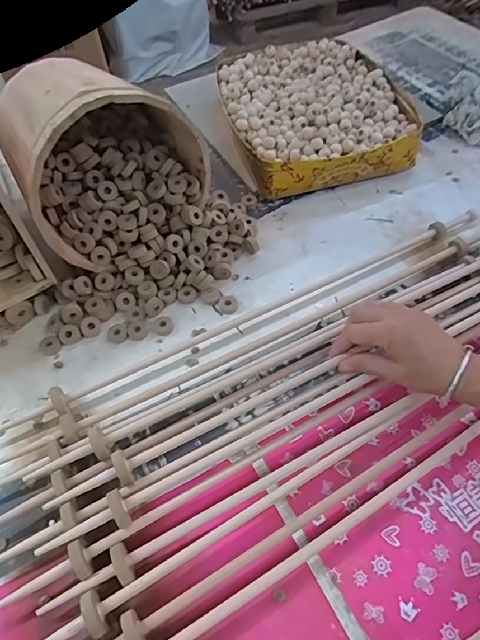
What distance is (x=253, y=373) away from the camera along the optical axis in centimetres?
51.4

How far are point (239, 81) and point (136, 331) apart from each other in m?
0.51

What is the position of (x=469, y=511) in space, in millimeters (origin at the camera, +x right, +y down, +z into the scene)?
(222, 185, 414)

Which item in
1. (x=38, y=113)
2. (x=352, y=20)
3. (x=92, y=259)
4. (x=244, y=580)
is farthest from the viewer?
(x=352, y=20)

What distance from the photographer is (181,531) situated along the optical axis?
0.42 metres

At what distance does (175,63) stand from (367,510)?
2206 millimetres

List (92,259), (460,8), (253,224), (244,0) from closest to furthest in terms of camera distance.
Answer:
1. (92,259)
2. (253,224)
3. (460,8)
4. (244,0)

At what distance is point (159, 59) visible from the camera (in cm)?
198.1

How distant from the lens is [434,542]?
0.40 m

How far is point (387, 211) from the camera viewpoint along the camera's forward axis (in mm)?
660

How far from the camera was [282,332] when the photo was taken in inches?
21.43

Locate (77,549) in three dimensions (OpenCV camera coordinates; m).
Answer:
(-0.144, 0.204, 0.381)

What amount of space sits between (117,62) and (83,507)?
7.147 ft

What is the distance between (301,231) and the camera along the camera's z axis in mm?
650

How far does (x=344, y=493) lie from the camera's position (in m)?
0.43

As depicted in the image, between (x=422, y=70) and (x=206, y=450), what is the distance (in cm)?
89.4

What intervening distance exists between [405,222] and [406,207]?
0.03m

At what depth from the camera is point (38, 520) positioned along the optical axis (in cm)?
42.6

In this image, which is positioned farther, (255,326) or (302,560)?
(255,326)

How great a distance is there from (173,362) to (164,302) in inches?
3.64

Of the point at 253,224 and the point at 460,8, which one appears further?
the point at 460,8

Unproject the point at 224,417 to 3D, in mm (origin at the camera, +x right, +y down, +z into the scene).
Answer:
(-18, 110, 485)
